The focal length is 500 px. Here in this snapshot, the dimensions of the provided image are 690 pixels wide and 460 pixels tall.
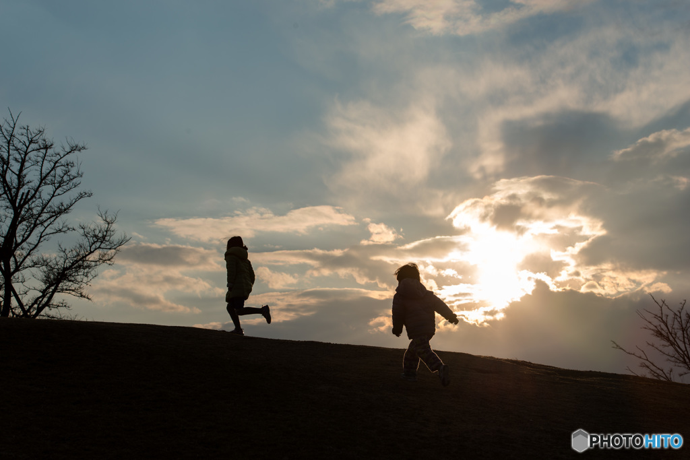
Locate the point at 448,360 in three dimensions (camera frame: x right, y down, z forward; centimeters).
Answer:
(238, 301, 1157)

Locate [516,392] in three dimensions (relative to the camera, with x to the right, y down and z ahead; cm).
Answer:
(306, 291, 895)

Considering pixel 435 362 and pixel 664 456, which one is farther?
pixel 435 362

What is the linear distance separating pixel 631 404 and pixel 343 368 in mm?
5142

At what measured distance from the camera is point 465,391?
344 inches

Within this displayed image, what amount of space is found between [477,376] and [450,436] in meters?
3.98

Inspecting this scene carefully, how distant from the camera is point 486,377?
33.2 ft

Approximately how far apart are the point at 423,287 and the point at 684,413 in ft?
15.6

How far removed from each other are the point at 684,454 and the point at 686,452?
0.35 feet

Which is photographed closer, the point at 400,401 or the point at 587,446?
the point at 587,446

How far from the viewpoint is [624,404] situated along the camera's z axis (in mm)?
8758

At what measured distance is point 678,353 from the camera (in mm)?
10875

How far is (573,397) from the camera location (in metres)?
9.07

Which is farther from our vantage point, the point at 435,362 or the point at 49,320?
the point at 49,320

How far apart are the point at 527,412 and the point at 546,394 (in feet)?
5.28

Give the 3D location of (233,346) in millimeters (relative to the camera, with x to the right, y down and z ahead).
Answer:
(-2305, 2410, 10383)

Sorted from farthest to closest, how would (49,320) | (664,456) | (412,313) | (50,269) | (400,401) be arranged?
(50,269)
(49,320)
(412,313)
(400,401)
(664,456)

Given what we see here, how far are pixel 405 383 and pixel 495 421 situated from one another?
212 centimetres

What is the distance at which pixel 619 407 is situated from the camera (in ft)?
28.0

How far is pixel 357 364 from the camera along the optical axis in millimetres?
10367

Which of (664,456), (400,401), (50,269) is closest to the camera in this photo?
(664,456)

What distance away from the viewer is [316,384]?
8.26m

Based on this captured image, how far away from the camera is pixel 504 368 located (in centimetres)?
1127
